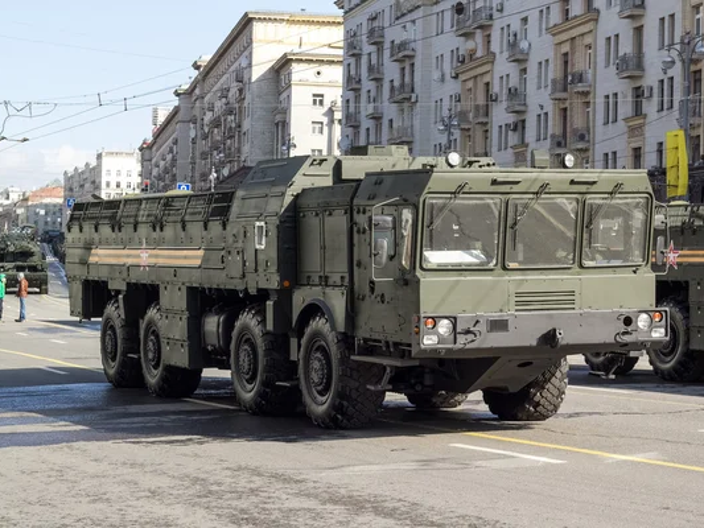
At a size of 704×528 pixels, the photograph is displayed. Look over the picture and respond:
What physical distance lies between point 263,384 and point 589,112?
49.9 m

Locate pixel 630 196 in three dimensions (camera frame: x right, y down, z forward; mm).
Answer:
(2806, -685, 15289)

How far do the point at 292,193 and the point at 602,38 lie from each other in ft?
161

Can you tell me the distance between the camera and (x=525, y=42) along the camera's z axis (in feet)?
234

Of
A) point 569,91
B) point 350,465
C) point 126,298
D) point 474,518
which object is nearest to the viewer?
point 474,518

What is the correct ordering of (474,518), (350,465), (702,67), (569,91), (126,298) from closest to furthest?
1. (474,518)
2. (350,465)
3. (126,298)
4. (702,67)
5. (569,91)

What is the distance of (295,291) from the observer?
1643cm

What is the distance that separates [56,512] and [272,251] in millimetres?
6512

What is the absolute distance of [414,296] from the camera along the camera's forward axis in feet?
46.6

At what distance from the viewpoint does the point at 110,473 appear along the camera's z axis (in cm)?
1245

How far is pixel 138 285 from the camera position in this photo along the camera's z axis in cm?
2151

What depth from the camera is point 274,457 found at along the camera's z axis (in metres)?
13.4

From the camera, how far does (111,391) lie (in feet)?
70.1

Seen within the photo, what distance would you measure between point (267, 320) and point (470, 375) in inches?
110

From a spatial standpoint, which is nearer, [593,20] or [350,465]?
[350,465]

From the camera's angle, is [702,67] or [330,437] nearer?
[330,437]

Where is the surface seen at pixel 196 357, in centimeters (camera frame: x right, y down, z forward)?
(-196, 117, 1909)

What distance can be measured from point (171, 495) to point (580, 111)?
184ft

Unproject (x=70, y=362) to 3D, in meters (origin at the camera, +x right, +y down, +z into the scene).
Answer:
(-5.26, 1.84, 28.29)

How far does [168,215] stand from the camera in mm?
19996

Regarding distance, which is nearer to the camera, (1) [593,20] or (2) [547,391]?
(2) [547,391]

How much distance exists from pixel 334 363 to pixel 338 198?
1.69 metres

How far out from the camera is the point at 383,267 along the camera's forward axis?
14.5 meters
